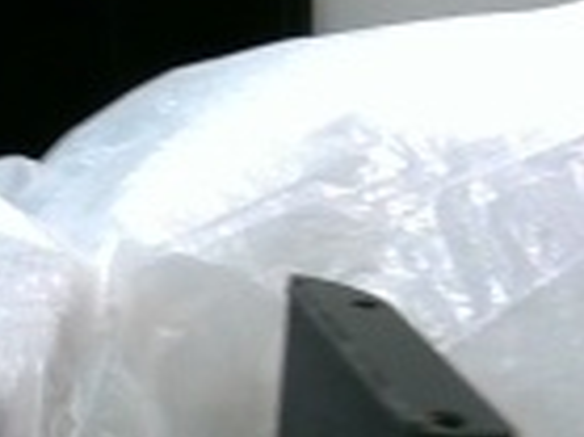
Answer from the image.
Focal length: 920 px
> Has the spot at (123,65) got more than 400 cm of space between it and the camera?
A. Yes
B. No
B
